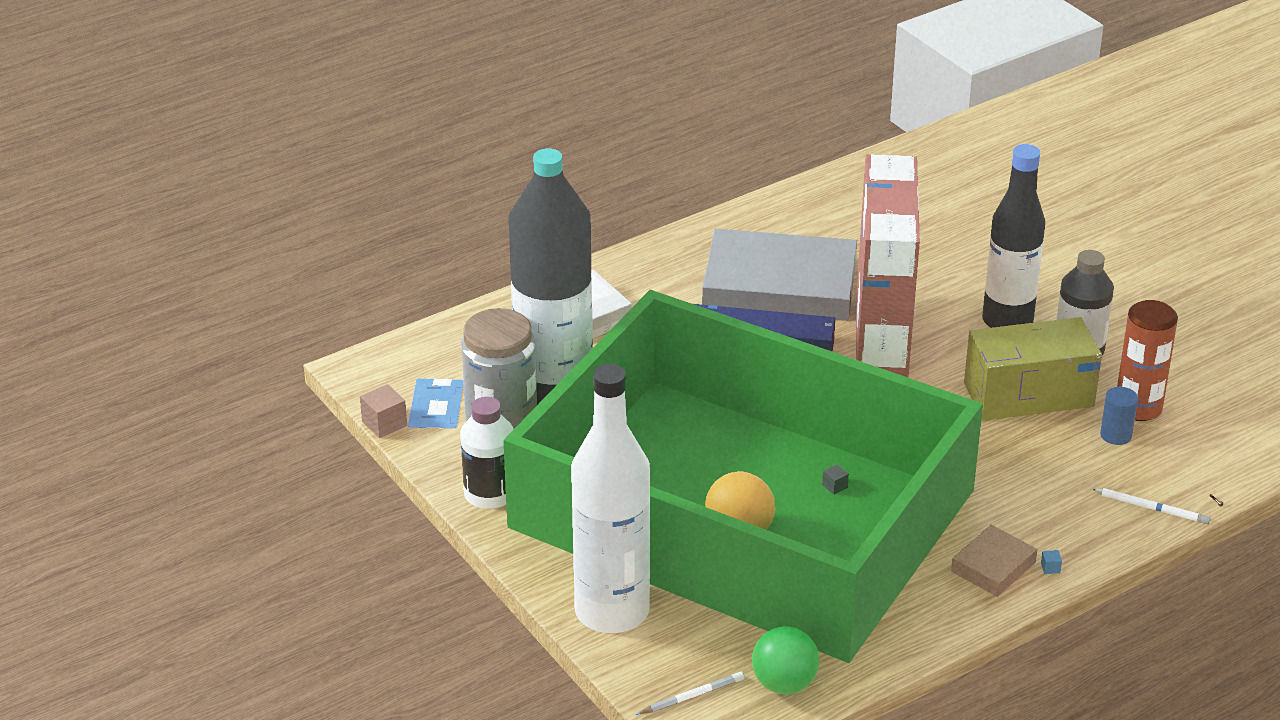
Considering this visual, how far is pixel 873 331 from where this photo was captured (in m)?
2.73

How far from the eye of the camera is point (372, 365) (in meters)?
2.82

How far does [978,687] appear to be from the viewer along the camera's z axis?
3425 mm

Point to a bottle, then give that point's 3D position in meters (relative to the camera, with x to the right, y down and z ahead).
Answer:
[552, 270], at (-0.093, -0.095, 2.629)

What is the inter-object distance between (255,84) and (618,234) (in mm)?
848

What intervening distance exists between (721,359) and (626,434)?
37.9 centimetres

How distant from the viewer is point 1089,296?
2765mm

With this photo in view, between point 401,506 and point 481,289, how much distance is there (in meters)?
0.56

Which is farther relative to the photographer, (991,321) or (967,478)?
(991,321)

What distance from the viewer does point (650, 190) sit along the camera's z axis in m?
4.39

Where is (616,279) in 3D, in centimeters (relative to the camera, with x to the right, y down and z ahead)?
(-2.8, -9.6, 294.6)

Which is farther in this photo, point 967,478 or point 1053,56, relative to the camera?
point 1053,56

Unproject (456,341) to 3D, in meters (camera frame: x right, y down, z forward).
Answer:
(-0.212, -0.021, 2.851)

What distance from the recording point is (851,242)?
2.95 meters

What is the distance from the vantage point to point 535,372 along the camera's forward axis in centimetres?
268.0

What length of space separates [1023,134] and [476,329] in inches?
35.66

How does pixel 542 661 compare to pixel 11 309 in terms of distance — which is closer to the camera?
pixel 542 661

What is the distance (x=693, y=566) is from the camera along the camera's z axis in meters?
2.48
